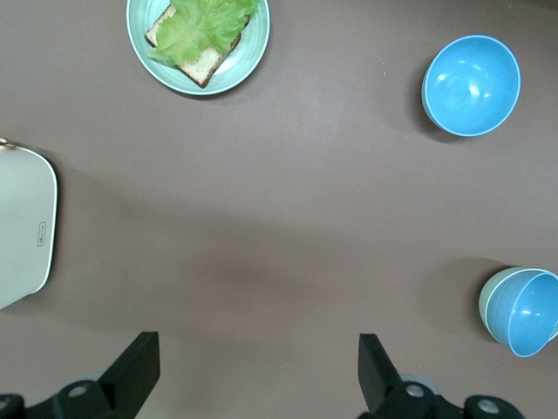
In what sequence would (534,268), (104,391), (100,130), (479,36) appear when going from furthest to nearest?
1. (534,268)
2. (100,130)
3. (479,36)
4. (104,391)

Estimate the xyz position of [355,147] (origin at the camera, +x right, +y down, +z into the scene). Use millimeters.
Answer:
(114, -103, 525)

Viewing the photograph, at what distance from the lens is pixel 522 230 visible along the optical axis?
553 mm

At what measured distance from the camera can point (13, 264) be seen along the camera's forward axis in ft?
1.478

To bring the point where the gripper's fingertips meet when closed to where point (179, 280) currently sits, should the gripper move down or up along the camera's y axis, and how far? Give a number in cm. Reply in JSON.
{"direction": "down", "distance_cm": 4.9}

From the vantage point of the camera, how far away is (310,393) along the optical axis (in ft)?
1.959

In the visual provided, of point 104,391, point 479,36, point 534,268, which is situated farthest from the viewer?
point 534,268

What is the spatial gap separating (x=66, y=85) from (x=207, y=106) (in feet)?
0.701

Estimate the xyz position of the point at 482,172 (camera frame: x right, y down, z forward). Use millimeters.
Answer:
(321, -65, 535)

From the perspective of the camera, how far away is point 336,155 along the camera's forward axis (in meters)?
0.527

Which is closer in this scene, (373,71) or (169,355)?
(373,71)

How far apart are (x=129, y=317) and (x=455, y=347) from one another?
0.566 meters

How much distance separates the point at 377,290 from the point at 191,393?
1.228 ft

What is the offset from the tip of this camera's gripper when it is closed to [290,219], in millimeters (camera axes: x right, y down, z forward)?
(25, -52, 379)

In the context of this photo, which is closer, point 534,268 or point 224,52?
point 224,52

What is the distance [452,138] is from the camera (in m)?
0.526

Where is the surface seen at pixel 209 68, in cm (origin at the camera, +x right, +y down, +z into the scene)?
(-10.5, -21.1, 49.0)

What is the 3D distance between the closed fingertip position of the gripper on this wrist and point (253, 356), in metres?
0.461

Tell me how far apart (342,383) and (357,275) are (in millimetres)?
202

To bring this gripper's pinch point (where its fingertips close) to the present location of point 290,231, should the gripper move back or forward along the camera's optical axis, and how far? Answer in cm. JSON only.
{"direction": "forward", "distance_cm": 38.2}

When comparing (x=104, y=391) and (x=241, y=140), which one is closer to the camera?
(x=104, y=391)

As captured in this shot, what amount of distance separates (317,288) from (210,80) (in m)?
0.368

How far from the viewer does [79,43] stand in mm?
496

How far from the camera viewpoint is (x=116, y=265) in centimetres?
55.4

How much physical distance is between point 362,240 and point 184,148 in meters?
0.318

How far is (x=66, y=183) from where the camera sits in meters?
0.531

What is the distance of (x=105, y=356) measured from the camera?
1.906ft
